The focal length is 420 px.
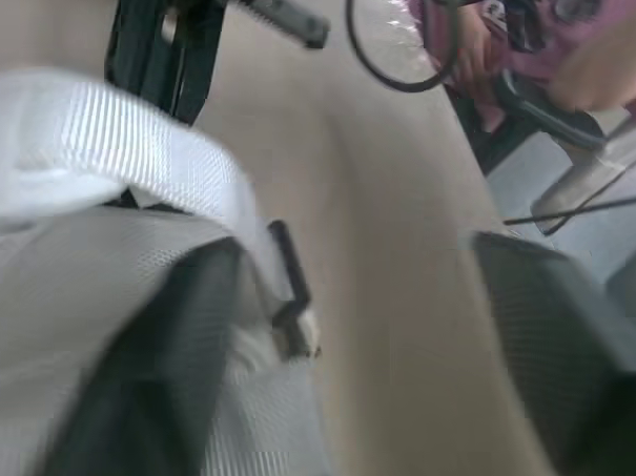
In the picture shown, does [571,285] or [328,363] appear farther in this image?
[328,363]

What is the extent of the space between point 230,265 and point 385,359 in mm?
109

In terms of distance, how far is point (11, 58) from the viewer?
0.593 feet

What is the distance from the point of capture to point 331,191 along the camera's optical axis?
21.8cm

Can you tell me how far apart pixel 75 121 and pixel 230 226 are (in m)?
0.041

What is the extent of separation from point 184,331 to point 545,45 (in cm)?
83.0

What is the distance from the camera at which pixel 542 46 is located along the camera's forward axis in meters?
0.699

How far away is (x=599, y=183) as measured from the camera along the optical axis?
80.3 centimetres

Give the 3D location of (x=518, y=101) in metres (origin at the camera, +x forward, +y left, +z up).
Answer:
(0.608, -0.301, 0.205)

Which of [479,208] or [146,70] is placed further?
[479,208]

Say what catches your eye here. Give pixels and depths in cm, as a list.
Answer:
- black buckle [295, 266]: 15.3 cm
- strap [111, 161]: 8.5 cm

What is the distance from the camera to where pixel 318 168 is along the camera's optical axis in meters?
0.223

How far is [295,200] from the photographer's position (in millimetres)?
206

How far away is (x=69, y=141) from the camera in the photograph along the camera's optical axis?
0.083 meters

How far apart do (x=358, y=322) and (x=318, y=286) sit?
0.079ft

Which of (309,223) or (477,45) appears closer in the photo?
(309,223)

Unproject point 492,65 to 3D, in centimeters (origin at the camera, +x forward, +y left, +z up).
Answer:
(73.1, -31.4, 31.1)

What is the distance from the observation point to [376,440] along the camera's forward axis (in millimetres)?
160
